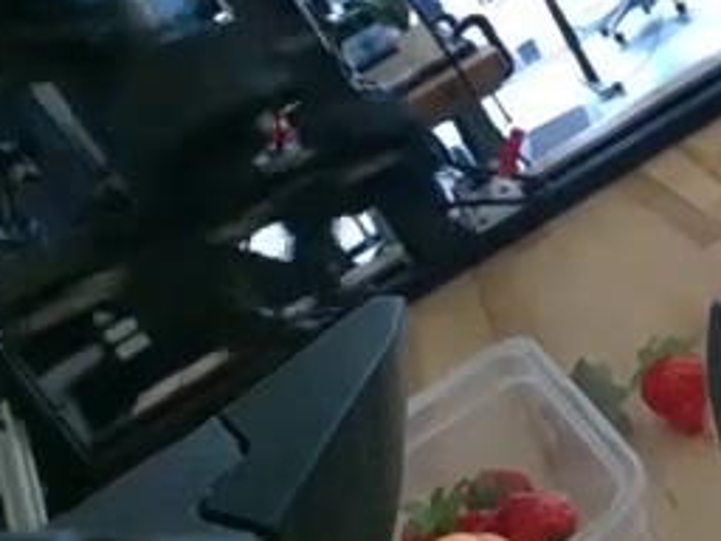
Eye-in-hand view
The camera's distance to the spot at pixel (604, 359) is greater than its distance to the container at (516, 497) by 12.0 cm.
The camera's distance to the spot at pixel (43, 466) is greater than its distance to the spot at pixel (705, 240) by 23.6 cm.
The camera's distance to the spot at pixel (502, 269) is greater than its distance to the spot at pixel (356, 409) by 64.3 cm.
